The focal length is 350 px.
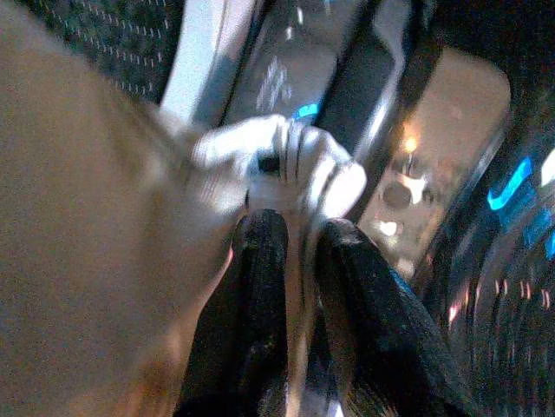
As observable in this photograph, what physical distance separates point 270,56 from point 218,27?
4.07 inches

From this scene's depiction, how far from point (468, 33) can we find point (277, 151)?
0.720 feet

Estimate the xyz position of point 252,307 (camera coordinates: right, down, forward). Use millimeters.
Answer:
(-4, 18, 62)

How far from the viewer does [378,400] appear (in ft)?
0.192

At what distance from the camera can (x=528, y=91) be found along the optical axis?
24.5cm

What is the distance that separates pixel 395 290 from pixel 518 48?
0.855 ft

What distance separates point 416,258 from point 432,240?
19 mm

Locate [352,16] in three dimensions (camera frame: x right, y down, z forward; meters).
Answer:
(0.059, -0.148, 0.275)

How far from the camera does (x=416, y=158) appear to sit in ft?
0.887

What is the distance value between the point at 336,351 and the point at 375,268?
19 mm

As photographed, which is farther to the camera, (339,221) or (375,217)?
(375,217)

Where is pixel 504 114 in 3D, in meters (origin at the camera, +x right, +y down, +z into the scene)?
(0.163, -0.065, 0.251)

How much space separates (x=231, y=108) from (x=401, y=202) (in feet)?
0.529

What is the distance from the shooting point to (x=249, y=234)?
8.2cm

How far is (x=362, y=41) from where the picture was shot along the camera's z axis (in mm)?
274

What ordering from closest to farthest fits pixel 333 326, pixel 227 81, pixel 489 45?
pixel 333 326, pixel 489 45, pixel 227 81

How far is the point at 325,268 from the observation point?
0.082 metres

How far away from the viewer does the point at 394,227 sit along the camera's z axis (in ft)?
0.925

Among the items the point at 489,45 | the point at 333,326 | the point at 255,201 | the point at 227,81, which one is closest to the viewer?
the point at 333,326

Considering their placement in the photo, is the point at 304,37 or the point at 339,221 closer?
the point at 339,221

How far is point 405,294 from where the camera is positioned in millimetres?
66

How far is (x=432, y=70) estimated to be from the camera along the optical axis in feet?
0.860

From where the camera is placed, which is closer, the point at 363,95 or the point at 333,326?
the point at 333,326
